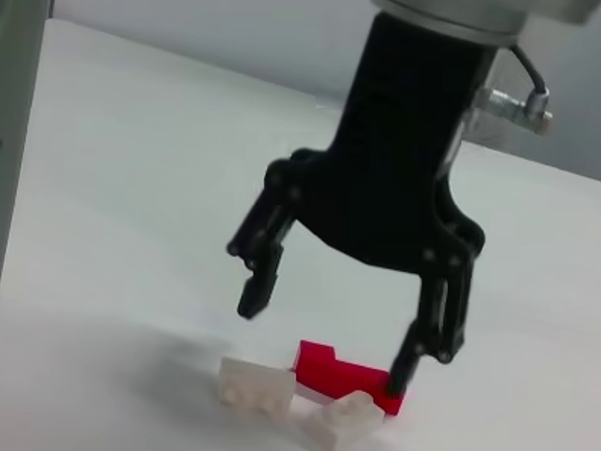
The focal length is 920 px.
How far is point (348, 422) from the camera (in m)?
0.37
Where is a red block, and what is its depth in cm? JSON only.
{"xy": [340, 371], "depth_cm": 39.7}
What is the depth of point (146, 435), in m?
0.35
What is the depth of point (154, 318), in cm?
42.9
